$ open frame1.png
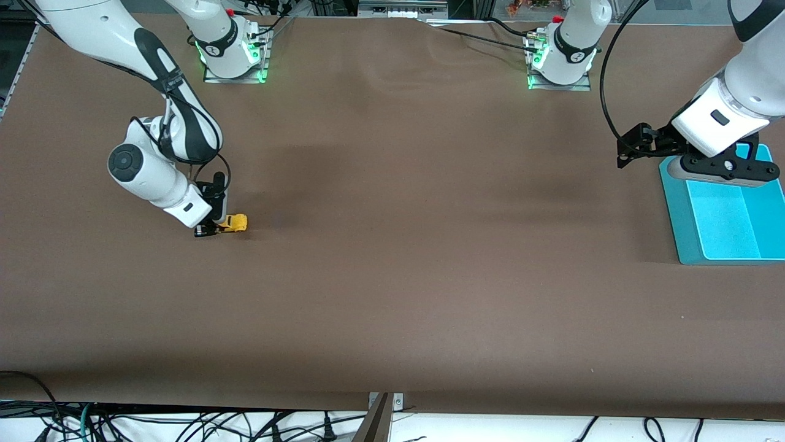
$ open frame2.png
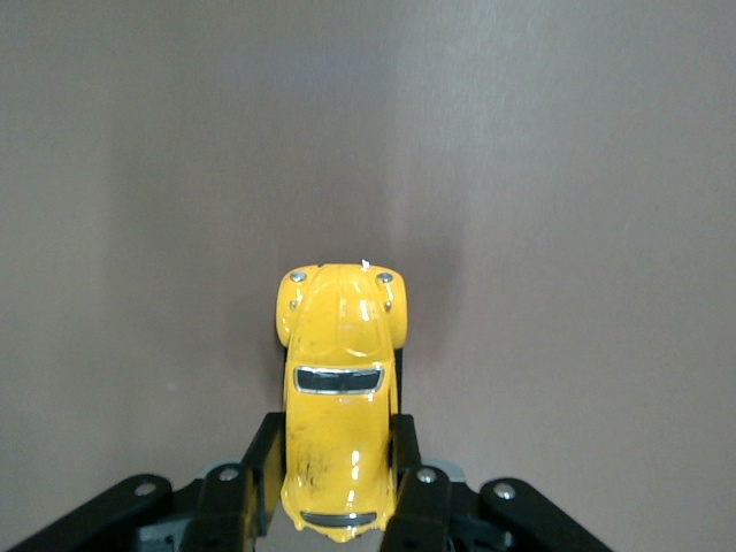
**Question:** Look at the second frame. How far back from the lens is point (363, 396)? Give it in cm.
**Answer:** Approximately 14.6 cm.

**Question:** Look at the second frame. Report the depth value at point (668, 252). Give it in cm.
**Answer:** Maybe 18.1 cm.

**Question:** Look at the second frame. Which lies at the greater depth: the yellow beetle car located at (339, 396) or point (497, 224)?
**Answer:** Looks like point (497, 224).

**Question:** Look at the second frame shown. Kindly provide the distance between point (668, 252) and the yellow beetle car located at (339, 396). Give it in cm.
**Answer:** About 14.5 cm apart.

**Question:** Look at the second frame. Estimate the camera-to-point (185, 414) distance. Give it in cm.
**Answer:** 18.1 cm from the camera.

